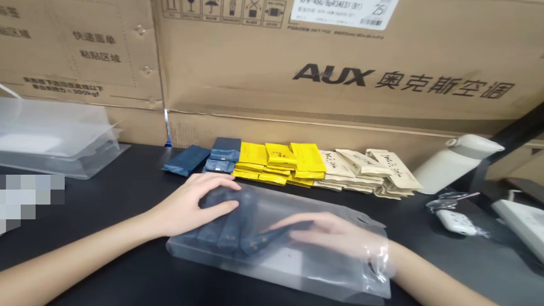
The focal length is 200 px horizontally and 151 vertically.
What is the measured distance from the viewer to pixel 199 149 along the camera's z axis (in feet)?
1.430

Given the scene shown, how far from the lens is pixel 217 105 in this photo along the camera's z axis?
41.0 centimetres

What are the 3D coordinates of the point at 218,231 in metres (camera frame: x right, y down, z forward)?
(-0.065, 0.127, 0.234)

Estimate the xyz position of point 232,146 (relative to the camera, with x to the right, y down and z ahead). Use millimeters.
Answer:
(-80, -17, 399)

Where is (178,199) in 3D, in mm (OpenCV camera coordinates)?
(-113, 75, 229)

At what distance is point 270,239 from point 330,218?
0.286 ft

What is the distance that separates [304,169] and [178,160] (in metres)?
0.251

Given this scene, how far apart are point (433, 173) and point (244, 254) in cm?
47.9

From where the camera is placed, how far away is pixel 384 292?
0.712 ft

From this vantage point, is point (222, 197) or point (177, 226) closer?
point (177, 226)

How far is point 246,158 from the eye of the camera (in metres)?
0.400

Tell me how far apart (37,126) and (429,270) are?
0.584 m

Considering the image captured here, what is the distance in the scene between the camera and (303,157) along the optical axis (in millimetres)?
431

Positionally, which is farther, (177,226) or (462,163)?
(462,163)

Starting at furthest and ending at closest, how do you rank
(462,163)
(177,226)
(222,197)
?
(462,163) > (222,197) > (177,226)

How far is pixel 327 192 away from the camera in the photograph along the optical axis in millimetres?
438

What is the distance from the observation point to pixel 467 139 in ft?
1.481

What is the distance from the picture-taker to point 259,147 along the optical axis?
0.448 meters

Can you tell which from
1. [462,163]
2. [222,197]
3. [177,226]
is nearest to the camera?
[177,226]

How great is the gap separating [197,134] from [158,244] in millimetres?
310

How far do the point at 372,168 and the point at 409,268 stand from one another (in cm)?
21.3

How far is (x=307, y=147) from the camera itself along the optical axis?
0.460m
